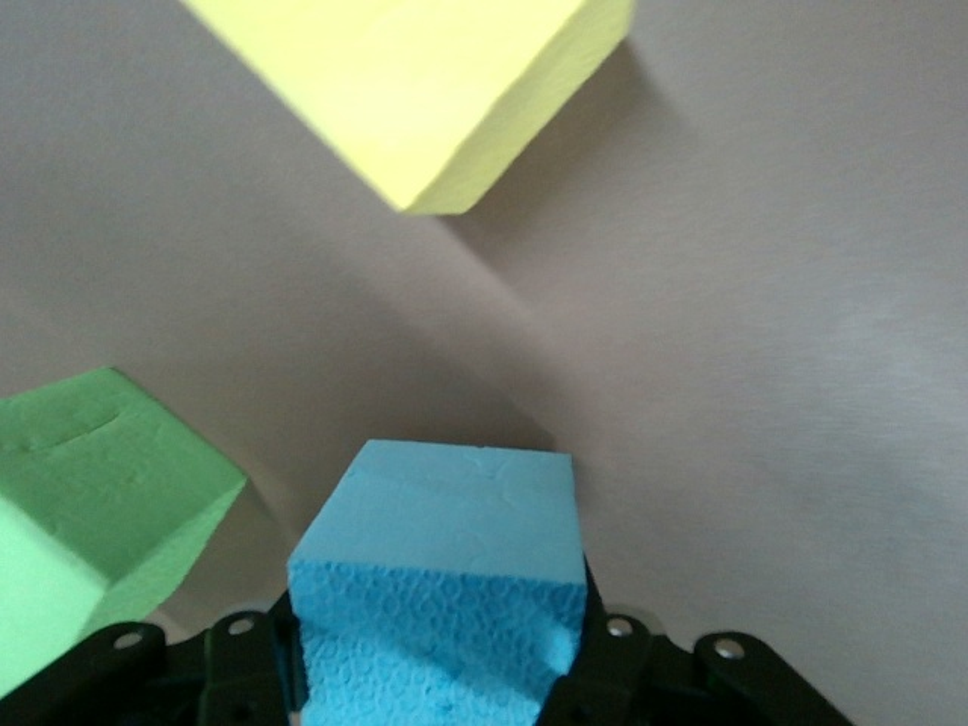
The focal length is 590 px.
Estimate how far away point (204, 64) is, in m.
0.162
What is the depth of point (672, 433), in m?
0.168
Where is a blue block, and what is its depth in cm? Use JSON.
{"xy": [439, 590], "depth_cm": 11.3}
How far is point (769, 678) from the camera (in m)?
0.098
